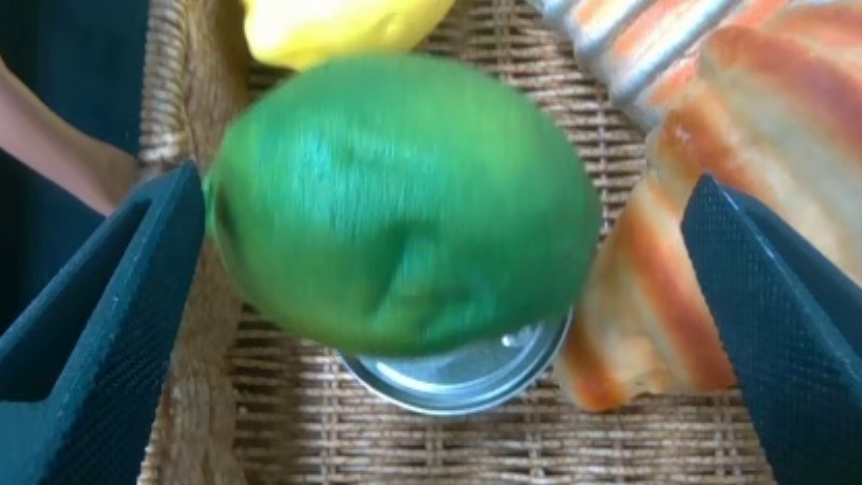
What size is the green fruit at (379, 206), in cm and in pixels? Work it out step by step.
True size: about 7.1 cm
Opposite edges: (221, 251), (574, 153)
Size in pixels = sqrt((574 - 221)^2 + (251 - 153)^2) = 366 px
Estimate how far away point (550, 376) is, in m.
0.208
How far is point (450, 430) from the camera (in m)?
0.206
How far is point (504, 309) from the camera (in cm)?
12.5
